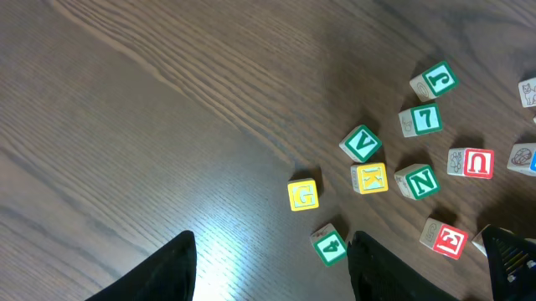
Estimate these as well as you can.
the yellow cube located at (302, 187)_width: 3.1cm
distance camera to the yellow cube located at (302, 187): 29.3cm
